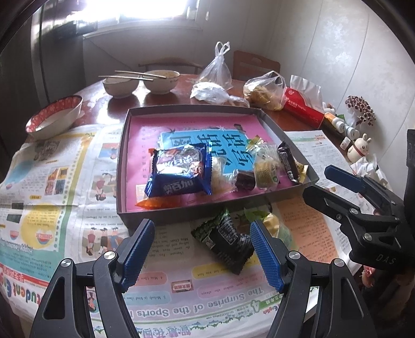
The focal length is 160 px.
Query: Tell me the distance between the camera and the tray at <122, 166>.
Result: 200 mm
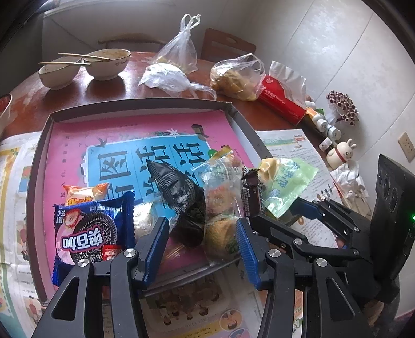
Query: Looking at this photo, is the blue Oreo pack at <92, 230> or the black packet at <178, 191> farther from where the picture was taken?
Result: the black packet
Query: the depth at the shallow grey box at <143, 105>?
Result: 221 mm
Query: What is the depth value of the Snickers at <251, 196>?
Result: 169 mm
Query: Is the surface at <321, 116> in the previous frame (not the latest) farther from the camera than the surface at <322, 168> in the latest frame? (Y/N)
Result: Y
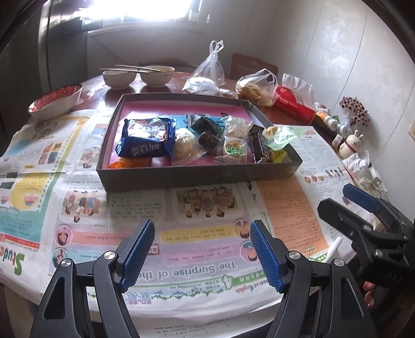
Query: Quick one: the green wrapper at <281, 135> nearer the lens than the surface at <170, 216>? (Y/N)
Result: N
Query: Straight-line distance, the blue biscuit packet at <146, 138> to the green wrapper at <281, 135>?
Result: 217 mm
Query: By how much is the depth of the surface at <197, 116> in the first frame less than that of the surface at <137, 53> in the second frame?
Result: 100 mm
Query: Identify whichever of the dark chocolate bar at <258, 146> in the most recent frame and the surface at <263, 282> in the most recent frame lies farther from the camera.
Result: the dark chocolate bar at <258, 146> in the most recent frame
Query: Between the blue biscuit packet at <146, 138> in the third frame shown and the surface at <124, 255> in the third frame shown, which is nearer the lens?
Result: the surface at <124, 255> in the third frame shown
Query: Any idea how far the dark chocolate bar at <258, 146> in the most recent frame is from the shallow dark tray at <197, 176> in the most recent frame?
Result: 113 mm
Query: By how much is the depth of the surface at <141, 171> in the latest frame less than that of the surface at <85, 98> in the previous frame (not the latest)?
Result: 68 mm
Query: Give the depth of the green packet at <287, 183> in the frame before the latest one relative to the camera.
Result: 183 mm
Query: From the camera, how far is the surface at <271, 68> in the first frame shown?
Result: 1094 mm
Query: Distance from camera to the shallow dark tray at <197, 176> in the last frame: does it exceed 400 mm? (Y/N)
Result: N
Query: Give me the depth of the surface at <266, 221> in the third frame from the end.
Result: 180 mm
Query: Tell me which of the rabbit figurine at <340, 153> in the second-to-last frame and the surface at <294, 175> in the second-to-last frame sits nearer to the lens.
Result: the surface at <294, 175> in the second-to-last frame
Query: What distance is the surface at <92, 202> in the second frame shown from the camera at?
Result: 92 mm
